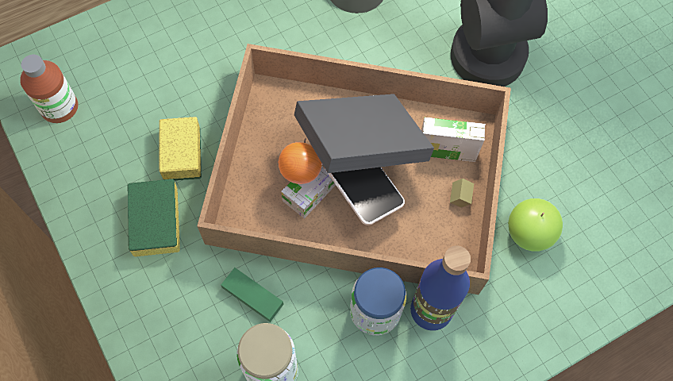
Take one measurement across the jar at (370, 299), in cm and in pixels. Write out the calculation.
Actual span ≈ 6.8 cm
Edges: (352, 297), (404, 305)
Span in the image = sqrt((404 - 352)^2 + (305 - 297)^2) = 53 px
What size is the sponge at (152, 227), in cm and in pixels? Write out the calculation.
Actual span ≈ 10.8 cm
Edges: (151, 181), (154, 254)
Span in the image = sqrt((154 - 151)^2 + (254 - 181)^2) = 73 px
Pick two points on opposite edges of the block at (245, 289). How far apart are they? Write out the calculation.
Actual span ≈ 8.7 cm
Edges: (227, 276), (277, 312)
Span in the image = sqrt((277 - 227)^2 + (312 - 276)^2) = 62 px
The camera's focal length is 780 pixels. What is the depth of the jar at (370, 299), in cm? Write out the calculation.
Distance from the camera = focal length * actual span / span in the image = 780 * 6.8 / 53 = 100.1 cm
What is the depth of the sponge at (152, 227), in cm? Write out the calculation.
Distance from the camera = focal length * actual span / span in the image = 780 * 10.8 / 73 = 115.4 cm
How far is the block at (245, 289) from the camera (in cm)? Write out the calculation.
Distance from the camera = focal length * actual span / span in the image = 780 * 8.7 / 62 = 109.5 cm
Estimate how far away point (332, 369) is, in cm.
106.7
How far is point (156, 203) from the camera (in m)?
1.124
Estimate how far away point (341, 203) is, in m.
1.160
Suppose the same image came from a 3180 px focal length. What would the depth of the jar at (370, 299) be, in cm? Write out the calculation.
Distance from the camera = focal length * actual span / span in the image = 3180 * 6.8 / 53 = 408.0 cm
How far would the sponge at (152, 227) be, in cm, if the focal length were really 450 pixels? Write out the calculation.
Distance from the camera = focal length * actual span / span in the image = 450 * 10.8 / 73 = 66.6 cm
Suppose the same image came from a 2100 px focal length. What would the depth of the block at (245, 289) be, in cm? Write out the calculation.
Distance from the camera = focal length * actual span / span in the image = 2100 * 8.7 / 62 = 294.7 cm
